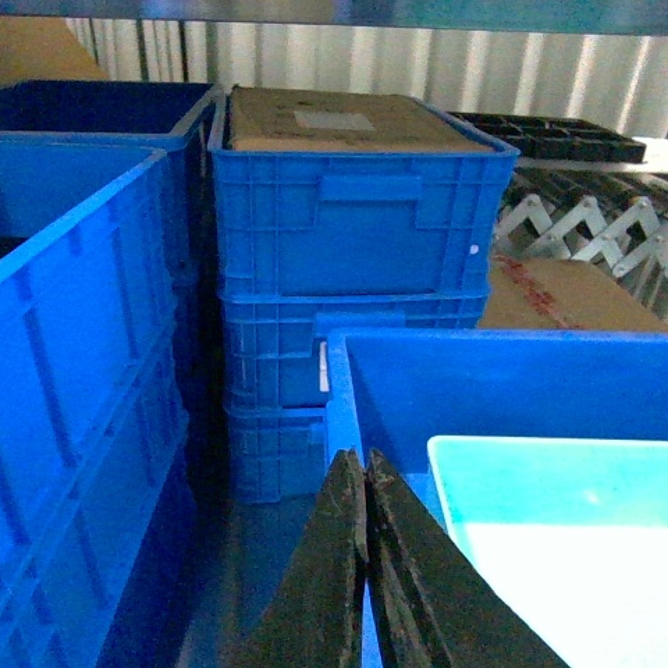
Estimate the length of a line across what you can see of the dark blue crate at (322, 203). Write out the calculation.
True span ~ 29.6 cm
Edge pixels: (218, 202), (498, 205)
Span in the image = sqrt((498 - 218)**2 + (205 - 202)**2) = 280 px
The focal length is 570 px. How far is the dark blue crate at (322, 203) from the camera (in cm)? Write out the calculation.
Depth = focal length * true span / span in the image = 570 * 29.6 / 280 = 60.3 cm
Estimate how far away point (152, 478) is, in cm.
56.2
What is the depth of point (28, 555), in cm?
32.7
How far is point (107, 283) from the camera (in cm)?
42.6
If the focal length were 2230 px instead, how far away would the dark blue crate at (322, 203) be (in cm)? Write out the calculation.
Depth = focal length * true span / span in the image = 2230 * 29.6 / 280 = 235.7 cm
